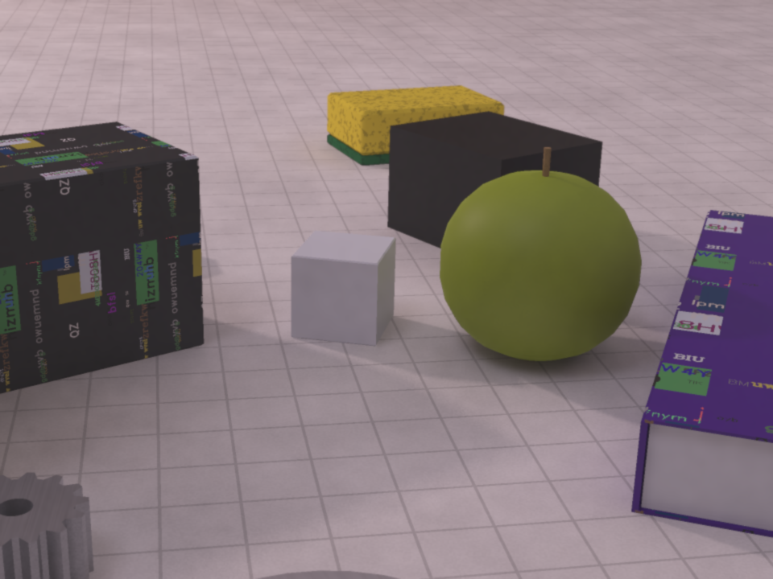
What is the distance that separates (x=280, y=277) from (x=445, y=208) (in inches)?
3.40

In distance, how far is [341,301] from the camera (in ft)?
1.509

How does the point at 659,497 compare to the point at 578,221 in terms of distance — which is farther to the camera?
the point at 578,221

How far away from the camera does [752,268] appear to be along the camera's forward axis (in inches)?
18.39

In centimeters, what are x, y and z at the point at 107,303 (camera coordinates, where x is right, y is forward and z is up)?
(-9.7, 43.1, -0.5)

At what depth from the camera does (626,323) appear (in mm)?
492

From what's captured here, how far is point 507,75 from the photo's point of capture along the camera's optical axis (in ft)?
3.275

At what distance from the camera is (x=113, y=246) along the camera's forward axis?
426mm

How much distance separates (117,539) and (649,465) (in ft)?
0.487

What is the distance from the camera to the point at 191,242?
0.444m

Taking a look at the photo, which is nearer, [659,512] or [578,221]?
[659,512]

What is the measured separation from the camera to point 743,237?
0.504 m

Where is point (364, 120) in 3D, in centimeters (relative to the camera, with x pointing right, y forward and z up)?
(-1.3, 70.5, 9.6)

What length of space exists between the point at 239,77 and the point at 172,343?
0.542m

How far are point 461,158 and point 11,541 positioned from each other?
0.307 metres

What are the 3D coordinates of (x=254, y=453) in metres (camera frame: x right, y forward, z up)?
(-0.041, 0.381, -0.051)

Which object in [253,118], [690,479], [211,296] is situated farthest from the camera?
[253,118]

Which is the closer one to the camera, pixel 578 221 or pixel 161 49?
pixel 578 221

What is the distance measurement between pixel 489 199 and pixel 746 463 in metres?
0.137

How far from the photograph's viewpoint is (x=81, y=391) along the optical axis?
1.380 feet

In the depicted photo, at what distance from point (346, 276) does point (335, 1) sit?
1006 millimetres

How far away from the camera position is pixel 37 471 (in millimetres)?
368

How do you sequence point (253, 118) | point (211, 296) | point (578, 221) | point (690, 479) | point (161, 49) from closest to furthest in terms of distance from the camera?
point (690, 479)
point (578, 221)
point (211, 296)
point (253, 118)
point (161, 49)
